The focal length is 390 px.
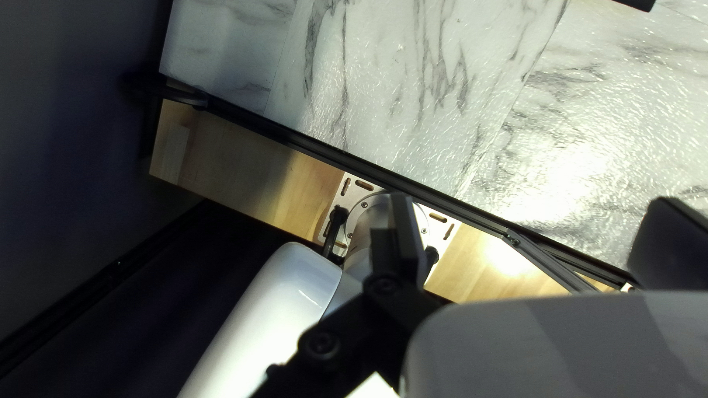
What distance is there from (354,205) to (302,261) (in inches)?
11.27

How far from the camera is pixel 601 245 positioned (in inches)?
22.80

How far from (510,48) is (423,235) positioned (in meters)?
0.28

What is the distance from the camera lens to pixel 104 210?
634 millimetres

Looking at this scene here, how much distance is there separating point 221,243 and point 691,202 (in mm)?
874

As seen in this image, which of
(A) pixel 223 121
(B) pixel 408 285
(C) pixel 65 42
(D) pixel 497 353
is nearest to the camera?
(D) pixel 497 353

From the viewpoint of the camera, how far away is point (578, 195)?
0.56 metres

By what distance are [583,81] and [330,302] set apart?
422mm

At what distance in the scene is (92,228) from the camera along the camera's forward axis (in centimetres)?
62.9

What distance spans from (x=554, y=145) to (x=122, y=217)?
687 millimetres

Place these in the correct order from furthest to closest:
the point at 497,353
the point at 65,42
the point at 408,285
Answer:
the point at 65,42
the point at 408,285
the point at 497,353

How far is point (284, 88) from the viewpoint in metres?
0.56

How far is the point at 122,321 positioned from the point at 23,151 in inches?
14.13

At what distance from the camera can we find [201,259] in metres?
0.89

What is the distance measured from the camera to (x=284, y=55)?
539 mm

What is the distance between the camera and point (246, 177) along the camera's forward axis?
0.62 meters

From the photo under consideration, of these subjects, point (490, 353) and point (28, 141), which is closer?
point (490, 353)

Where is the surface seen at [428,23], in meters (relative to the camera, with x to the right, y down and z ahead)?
(0.090, -0.232, 0.502)

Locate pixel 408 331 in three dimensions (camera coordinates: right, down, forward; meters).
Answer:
(0.012, 0.028, 0.093)

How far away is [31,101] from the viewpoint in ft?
1.42

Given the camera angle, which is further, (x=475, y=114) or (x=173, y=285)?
(x=173, y=285)

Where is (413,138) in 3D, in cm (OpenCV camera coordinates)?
(8.0, -9.9, 55.8)
